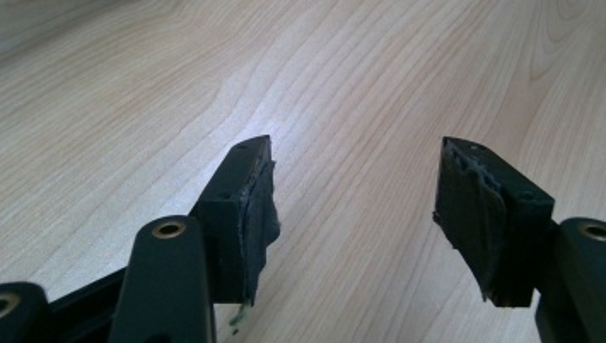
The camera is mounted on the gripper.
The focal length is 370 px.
Find which of pixel column 499, row 294 and pixel column 588, row 46 lies farther from the camera. Answer in JSON.
Answer:
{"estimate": "pixel column 588, row 46"}
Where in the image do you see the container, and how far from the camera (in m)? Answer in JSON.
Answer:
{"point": null, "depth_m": null}
